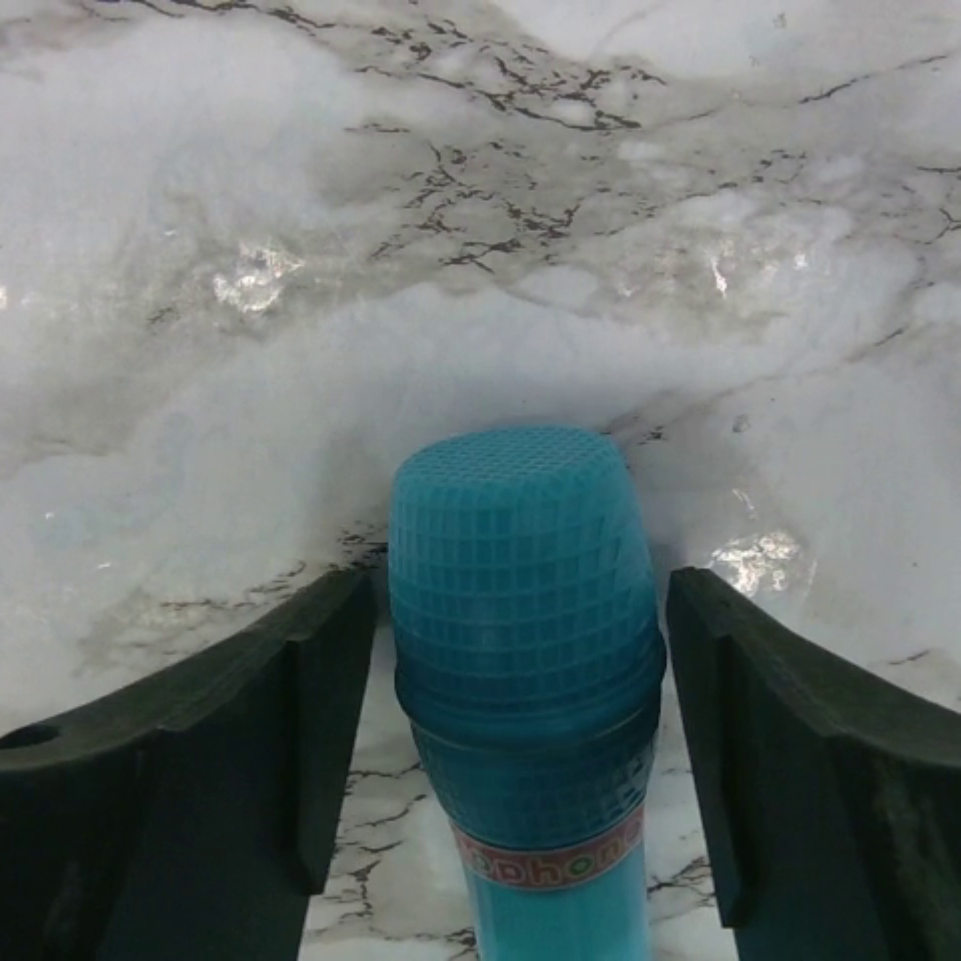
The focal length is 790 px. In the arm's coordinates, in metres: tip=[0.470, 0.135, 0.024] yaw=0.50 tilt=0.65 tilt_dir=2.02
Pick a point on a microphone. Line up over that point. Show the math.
Microphone: pixel (531, 661)
Going straight down, the gripper lands at: (519, 588)
Gap right in the image ≈ 0.002 m
Gap up in the image ≈ 0.000 m
Image right, in the arm's axes = (cos(yaw), sin(yaw)) = (cos(0.50), sin(0.50)) = (0.878, 0.479)
Image up, in the arm's axes = (-sin(yaw), cos(yaw)) = (-0.479, 0.878)
Move = gap right · image right + gap up · image up = 0.002 · (0.878, 0.479) + 0.000 · (-0.479, 0.878) = (0.002, 0.001) m
Target = tip + move = (0.470, 0.135) + (0.002, 0.001) = (0.472, 0.136) m
Length of the move = √(0.002² + 0.001²) = 0.002 m
Lined up to begin with (within 0.02 m)? 0.002 < 0.02, so yes
